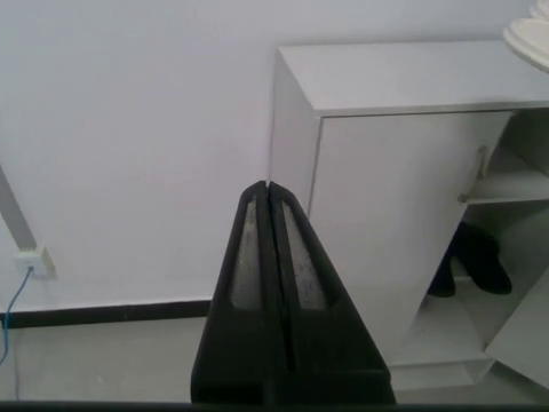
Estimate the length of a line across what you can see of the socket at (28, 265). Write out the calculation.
True span ≈ 8.9 cm
Edge pixels: (16, 268), (52, 261)
Span in pixels = √((52 - 16)² + (268 - 261)²) = 37 px
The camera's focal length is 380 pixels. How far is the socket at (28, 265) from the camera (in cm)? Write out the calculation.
Depth = focal length × true span / span in pixels = 380 × 8.9 / 37 = 91.4 cm
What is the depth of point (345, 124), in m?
0.458
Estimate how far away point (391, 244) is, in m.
0.614
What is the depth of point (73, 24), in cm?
63.6
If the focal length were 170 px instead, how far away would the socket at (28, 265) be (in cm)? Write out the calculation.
Depth = focal length × true span / span in pixels = 170 × 8.9 / 37 = 40.9 cm
